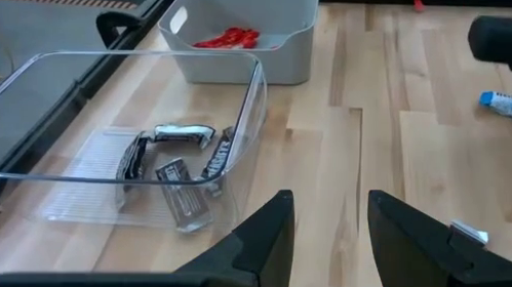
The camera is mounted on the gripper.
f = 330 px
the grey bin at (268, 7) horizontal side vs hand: Left.
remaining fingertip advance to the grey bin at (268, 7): 43.5 cm.
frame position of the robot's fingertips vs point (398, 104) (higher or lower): Lower.
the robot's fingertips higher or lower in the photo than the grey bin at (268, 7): Lower.
